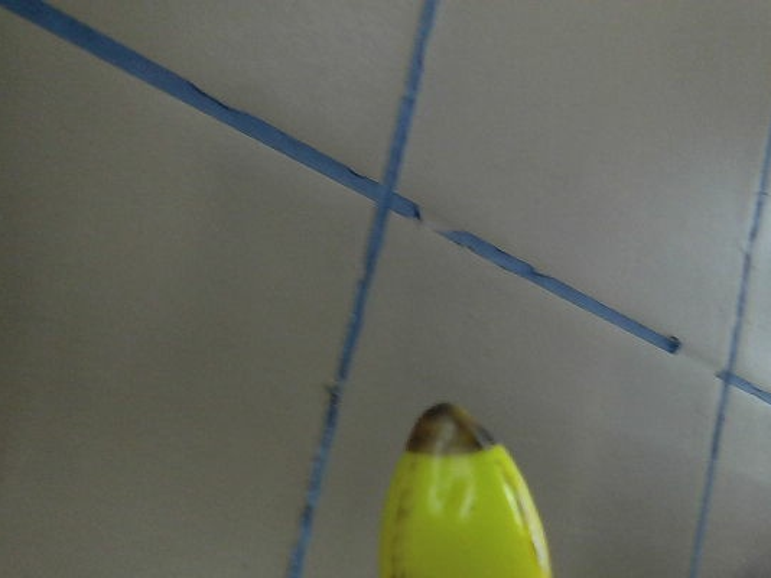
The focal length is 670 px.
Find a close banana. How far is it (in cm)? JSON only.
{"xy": [465, 567], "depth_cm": 13.7}
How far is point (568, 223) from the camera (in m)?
0.493
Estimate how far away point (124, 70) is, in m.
0.292
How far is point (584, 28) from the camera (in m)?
0.486
